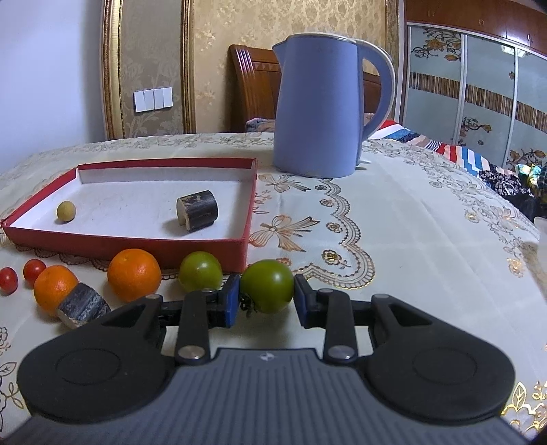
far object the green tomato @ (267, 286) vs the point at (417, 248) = the point at (417, 248)
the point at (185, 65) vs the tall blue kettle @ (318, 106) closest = the tall blue kettle @ (318, 106)
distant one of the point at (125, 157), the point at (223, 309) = the point at (125, 157)
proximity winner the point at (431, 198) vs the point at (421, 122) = the point at (431, 198)
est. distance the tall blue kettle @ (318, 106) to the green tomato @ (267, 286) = 309 millimeters
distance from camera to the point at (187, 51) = 914 millimeters
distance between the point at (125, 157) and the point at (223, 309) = 500 millimeters
